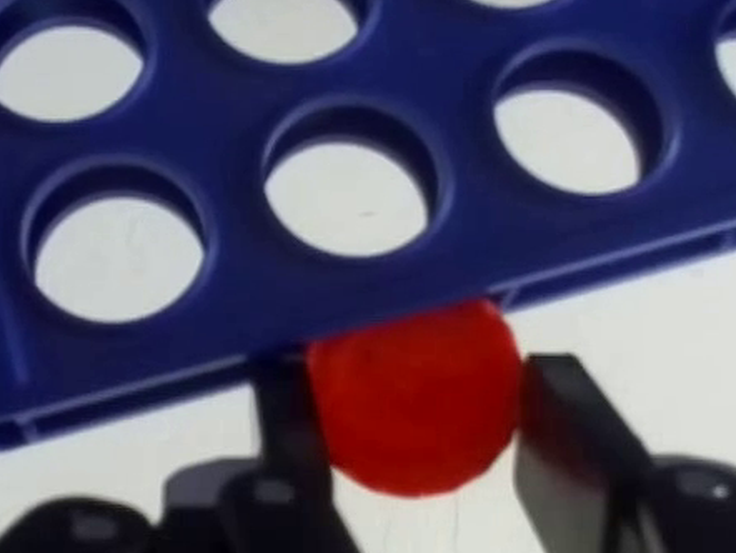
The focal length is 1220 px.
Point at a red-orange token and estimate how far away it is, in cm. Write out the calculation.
Position in the image: (415, 378)
Edge pixels: (401, 320), (445, 490)
Span in pixels = √((445 - 401)² + (490 - 320)²) = 176 px
Actual span ≈ 2.2 cm
Depth = focal length × actual span / span in pixels = 1220 × 2.2 / 176 = 15.2 cm
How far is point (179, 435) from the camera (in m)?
0.36
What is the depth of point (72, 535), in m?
0.12
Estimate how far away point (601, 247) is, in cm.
16.4
